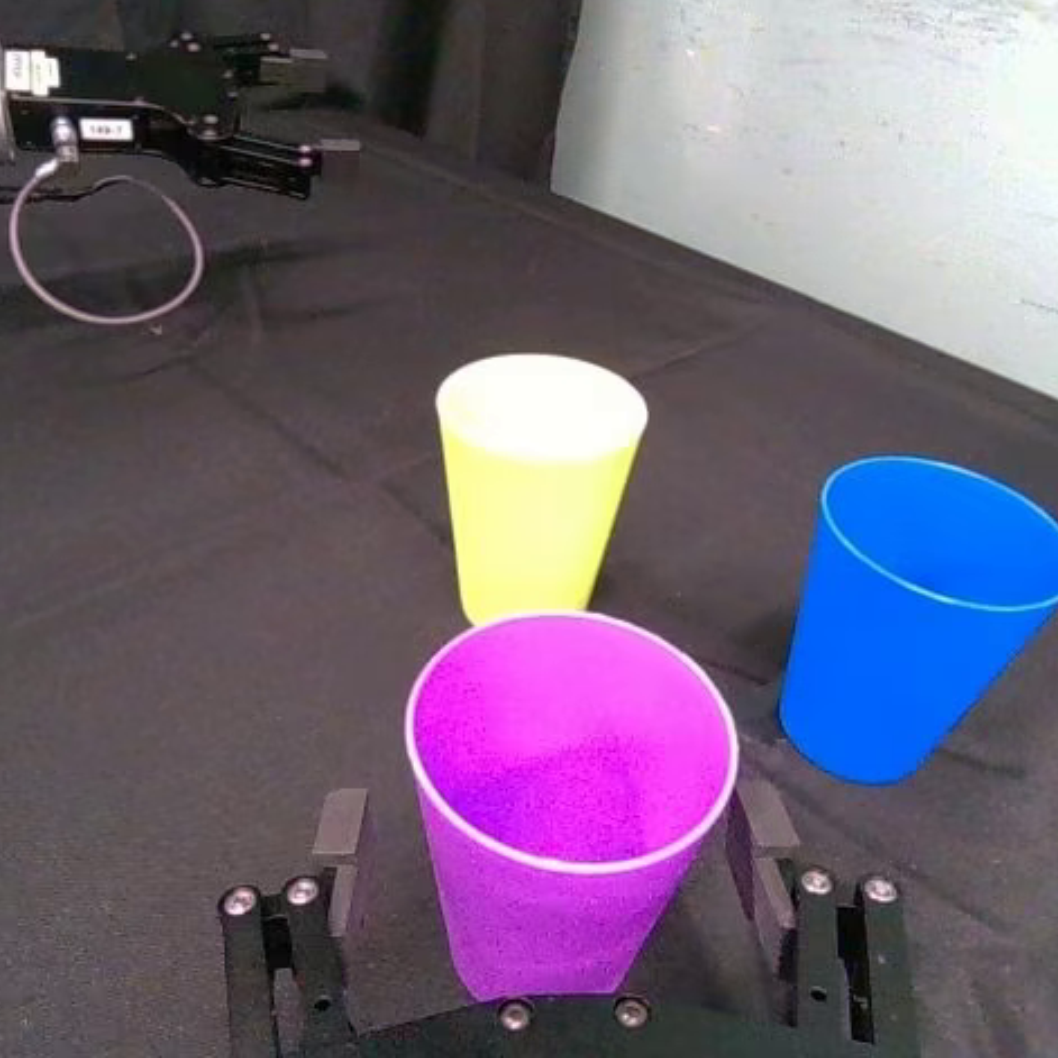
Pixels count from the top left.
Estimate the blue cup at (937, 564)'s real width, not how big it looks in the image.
2.2 inches
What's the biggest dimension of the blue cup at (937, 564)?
3.6 inches
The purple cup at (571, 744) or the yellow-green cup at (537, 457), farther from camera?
the yellow-green cup
